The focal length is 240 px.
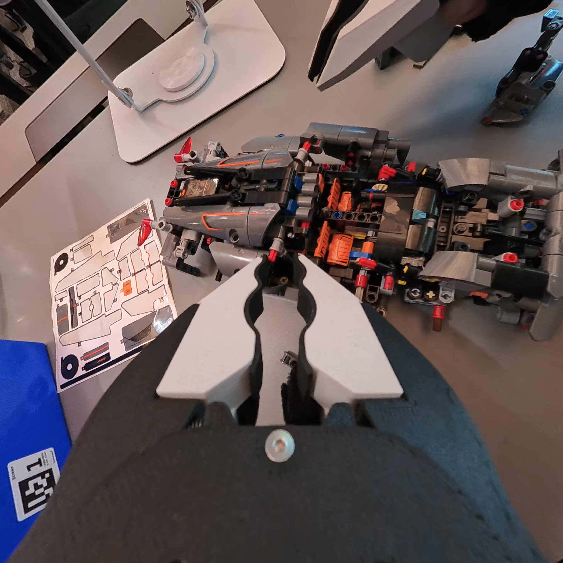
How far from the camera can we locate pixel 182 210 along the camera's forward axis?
0.585 ft

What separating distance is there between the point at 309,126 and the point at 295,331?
0.496 ft

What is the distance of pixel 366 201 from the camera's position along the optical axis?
0.16 metres

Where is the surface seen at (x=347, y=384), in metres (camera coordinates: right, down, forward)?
(0.018, 0.028, 0.065)

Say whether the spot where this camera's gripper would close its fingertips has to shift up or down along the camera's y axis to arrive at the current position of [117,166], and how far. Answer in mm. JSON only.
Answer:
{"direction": "up", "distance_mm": 126}

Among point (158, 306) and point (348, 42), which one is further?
point (158, 306)

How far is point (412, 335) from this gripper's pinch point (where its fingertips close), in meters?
0.10

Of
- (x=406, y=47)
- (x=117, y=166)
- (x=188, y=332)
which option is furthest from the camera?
(x=117, y=166)

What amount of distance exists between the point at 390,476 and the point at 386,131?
188 mm

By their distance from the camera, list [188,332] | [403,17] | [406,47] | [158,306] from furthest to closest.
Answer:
[158,306] → [406,47] → [403,17] → [188,332]

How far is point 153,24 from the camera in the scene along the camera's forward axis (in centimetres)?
34.6

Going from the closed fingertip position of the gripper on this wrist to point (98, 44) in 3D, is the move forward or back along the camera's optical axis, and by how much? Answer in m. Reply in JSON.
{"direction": "forward", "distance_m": 0.225}

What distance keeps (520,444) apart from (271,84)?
1.174 feet

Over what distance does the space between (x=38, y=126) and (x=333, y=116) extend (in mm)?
462

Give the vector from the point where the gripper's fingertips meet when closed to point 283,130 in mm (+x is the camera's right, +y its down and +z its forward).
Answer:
(2, -135, 83)

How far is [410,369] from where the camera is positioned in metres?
0.07

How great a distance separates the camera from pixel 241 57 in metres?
0.27

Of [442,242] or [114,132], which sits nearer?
[442,242]

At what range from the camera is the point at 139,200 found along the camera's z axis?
26.8 cm

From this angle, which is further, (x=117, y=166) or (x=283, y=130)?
(x=117, y=166)

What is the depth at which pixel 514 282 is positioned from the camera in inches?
4.65

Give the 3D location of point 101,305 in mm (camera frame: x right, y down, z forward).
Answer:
(-187, 25, 246)

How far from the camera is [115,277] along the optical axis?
0.822 feet

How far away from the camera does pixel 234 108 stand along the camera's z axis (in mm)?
261

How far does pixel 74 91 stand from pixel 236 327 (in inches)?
20.34

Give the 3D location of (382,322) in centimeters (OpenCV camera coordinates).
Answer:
(3.6, 1.5, 8.5)
